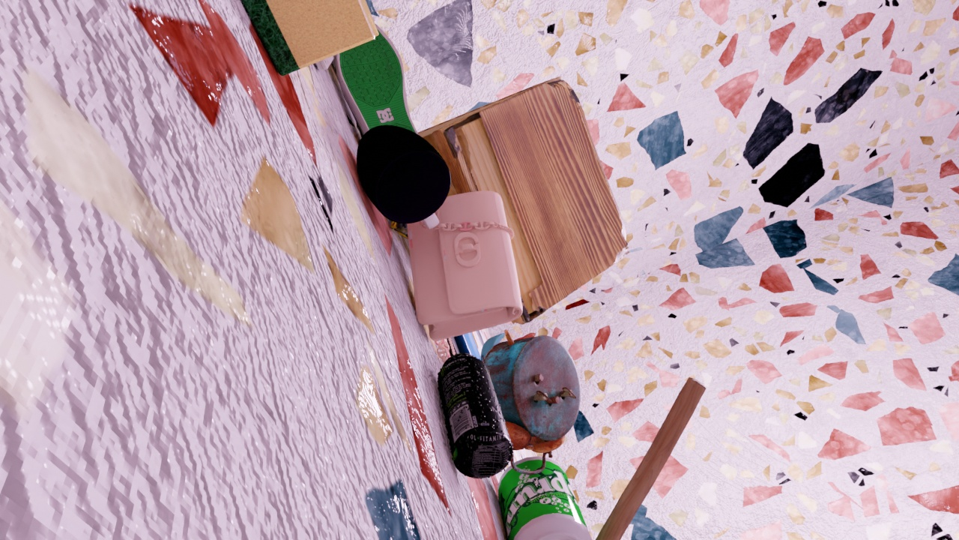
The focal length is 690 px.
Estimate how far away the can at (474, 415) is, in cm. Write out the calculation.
Edge pixels: (458, 353), (485, 478)
Real size: about 11.9 cm
Apparent size = sqrt((485 - 458)^2 + (478 - 353)^2) = 128 px
Depth = focal length * real size / apparent size = 690 * 11.9 / 128 = 64.1 cm
